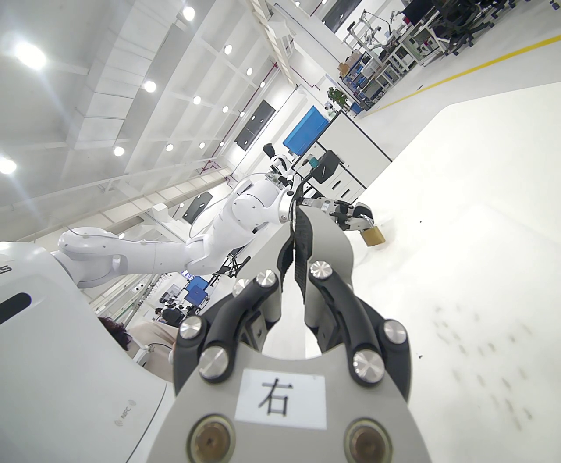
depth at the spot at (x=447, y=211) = 32 cm
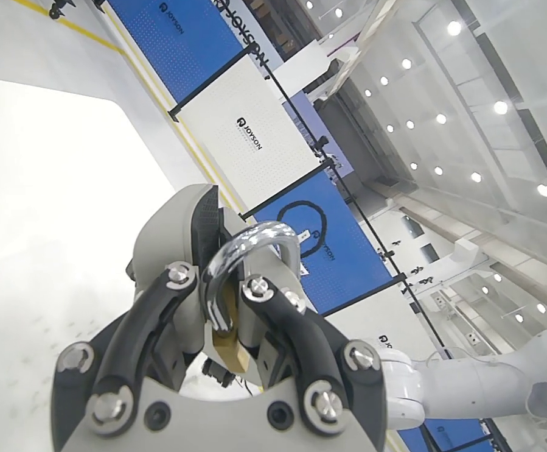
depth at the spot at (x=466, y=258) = 530 cm
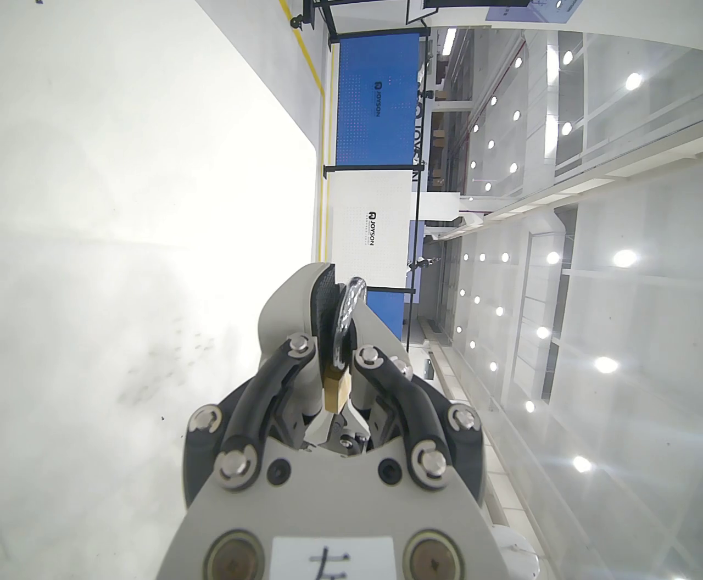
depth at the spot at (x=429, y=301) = 712 cm
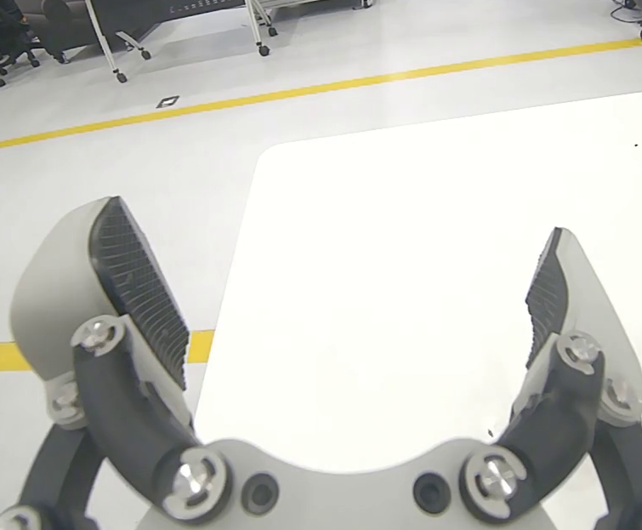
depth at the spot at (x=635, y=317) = 28 cm
